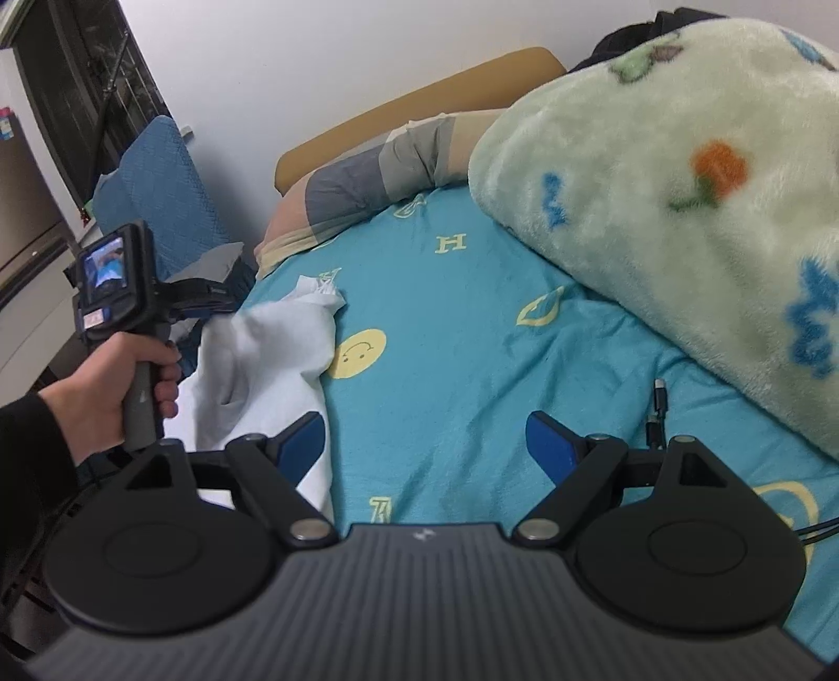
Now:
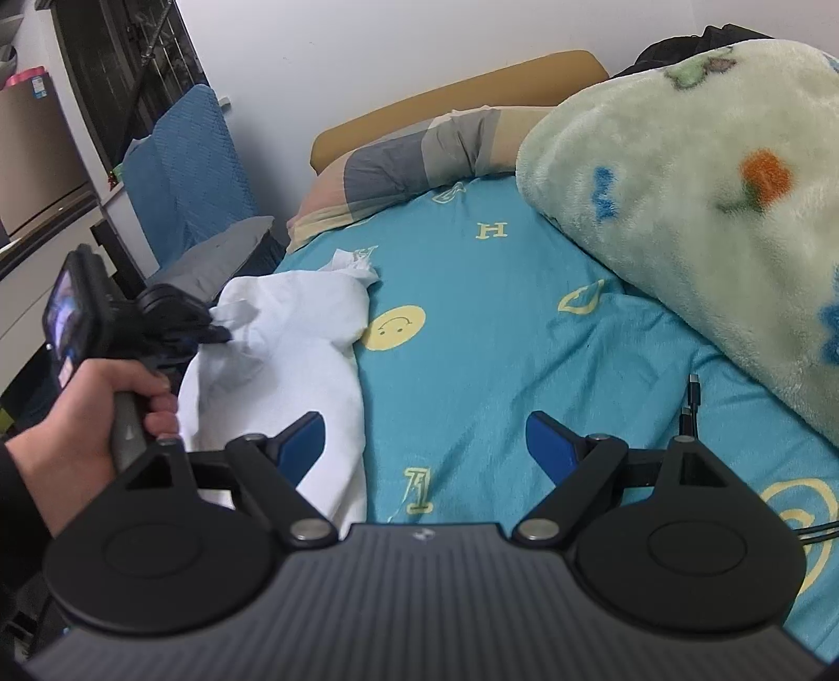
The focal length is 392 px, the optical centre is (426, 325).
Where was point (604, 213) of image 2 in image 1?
[556, 221]
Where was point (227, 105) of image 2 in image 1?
[189, 134]
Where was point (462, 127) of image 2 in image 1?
[418, 138]
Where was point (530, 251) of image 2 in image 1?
[489, 262]
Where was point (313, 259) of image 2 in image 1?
[280, 286]
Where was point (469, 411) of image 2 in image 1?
[429, 436]
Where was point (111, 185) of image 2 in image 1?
[84, 221]
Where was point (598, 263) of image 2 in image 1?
[558, 269]
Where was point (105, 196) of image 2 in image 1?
[79, 233]
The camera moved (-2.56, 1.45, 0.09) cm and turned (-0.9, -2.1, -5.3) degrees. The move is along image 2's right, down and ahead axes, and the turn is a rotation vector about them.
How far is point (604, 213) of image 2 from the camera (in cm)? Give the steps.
In image 1: (556, 221)
Lens distortion: too large to triangulate
Estimated depth ≈ 30.8 cm
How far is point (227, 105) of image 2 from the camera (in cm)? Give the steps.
In image 1: (189, 134)
Lens distortion: too large to triangulate
Estimated depth ≈ 105.9 cm
